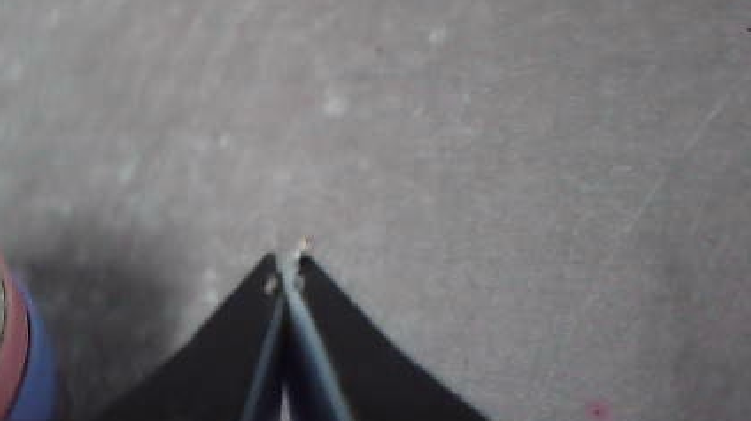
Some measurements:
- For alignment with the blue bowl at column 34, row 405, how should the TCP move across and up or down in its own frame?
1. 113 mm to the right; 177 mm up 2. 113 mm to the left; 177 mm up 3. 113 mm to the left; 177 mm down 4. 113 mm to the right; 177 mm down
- 3
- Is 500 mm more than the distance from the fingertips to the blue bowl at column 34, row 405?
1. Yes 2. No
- 1
